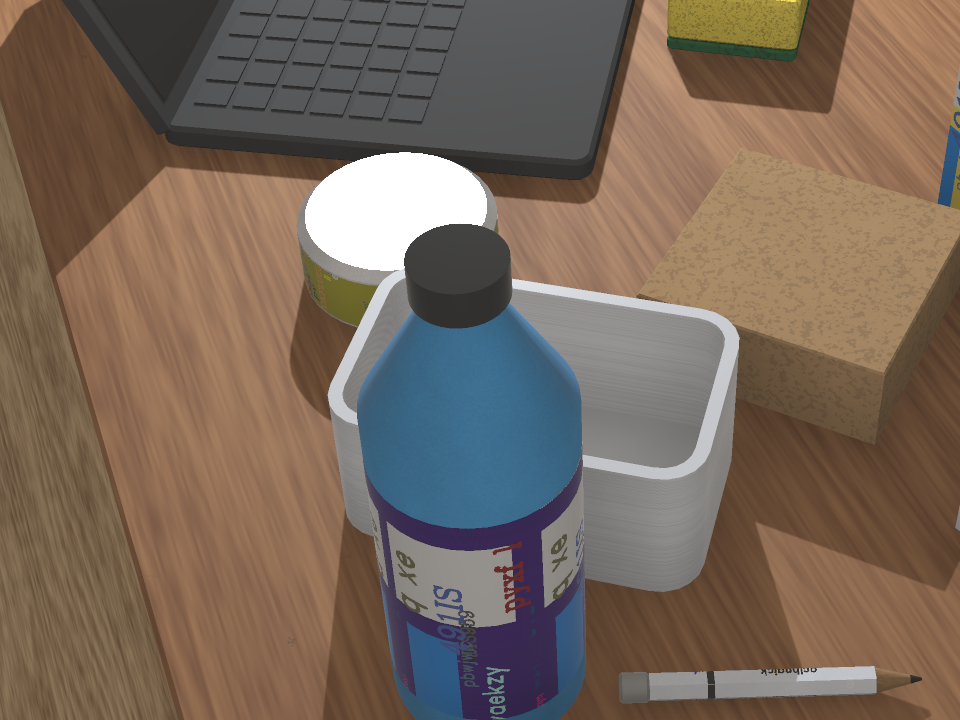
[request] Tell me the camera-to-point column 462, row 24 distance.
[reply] 90.9 centimetres
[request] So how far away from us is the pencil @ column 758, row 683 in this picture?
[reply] 62.6 centimetres
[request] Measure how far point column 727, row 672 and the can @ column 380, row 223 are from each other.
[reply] 24.9 centimetres
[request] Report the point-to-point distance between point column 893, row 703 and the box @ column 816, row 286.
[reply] 17.3 centimetres
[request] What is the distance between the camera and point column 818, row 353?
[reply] 69.6 centimetres
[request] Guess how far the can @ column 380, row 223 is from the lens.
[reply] 76.9 centimetres
